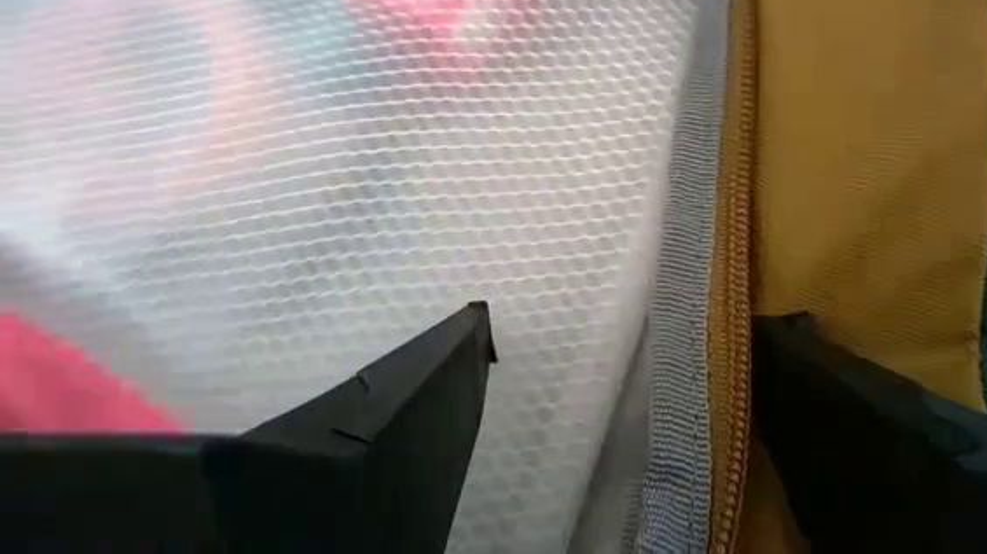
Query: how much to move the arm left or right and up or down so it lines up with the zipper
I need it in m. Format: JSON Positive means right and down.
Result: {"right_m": 0.019, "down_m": -0.011}
